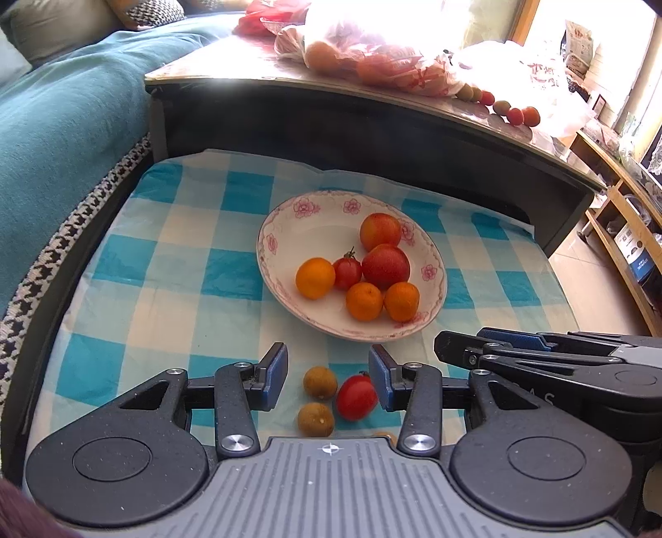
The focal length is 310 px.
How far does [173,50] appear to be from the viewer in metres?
0.376

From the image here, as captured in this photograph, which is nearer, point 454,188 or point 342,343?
point 342,343

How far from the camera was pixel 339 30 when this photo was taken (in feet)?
0.826

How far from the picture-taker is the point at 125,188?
12.14 inches

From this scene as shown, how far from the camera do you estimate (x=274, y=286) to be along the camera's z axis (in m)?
0.246

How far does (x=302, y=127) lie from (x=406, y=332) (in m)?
0.240

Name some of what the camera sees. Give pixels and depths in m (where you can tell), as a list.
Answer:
- teal-covered sofa (63, 125)
- red cherry tomato (357, 397): 0.213 m
- dark coffee table (373, 125): 0.310 m
- small tomato (347, 273): 0.279 m
- white flowered plate (290, 231): 0.312 m

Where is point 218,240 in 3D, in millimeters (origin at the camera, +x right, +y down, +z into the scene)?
(-116, -42, 303)

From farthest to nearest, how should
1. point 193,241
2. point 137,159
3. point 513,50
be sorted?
point 513,50 → point 137,159 → point 193,241

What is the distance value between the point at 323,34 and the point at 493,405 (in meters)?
0.352

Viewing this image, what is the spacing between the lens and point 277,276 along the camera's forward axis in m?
0.269

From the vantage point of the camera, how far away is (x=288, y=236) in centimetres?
30.7

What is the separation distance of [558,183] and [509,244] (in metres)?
0.133

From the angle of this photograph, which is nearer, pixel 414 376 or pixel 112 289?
pixel 414 376

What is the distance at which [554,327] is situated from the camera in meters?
0.313

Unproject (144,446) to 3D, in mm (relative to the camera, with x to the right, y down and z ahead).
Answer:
(-41, 37, 52)

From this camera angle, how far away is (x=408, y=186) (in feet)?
1.210

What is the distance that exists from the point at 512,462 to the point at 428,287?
10.21 inches
